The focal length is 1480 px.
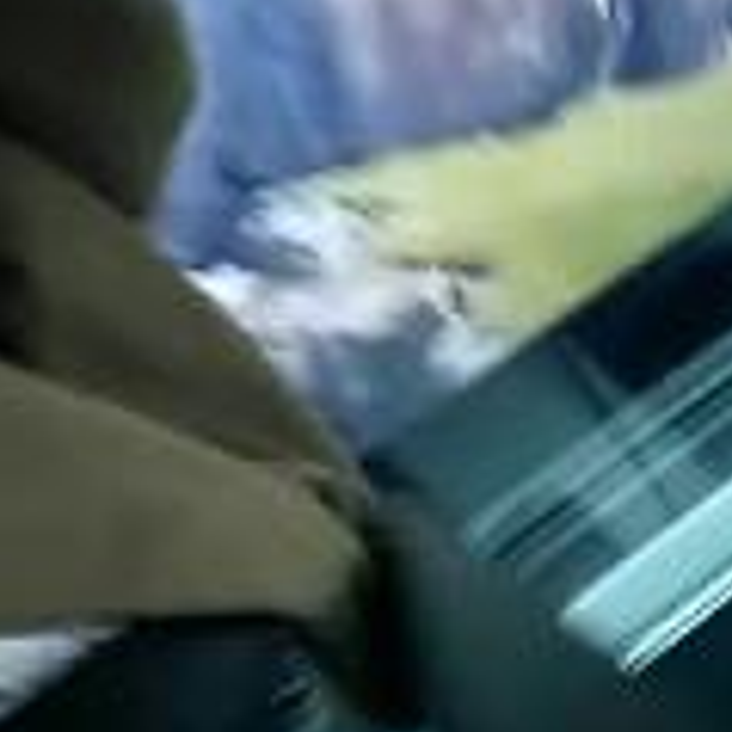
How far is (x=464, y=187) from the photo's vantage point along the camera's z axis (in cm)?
30.5

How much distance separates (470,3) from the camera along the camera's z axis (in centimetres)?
28.1

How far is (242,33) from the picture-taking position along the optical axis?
10.12 inches

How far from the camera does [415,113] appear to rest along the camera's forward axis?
0.288 metres

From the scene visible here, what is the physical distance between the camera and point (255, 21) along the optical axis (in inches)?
10.12

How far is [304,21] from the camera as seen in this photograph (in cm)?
26.3

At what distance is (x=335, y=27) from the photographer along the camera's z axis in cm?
26.7
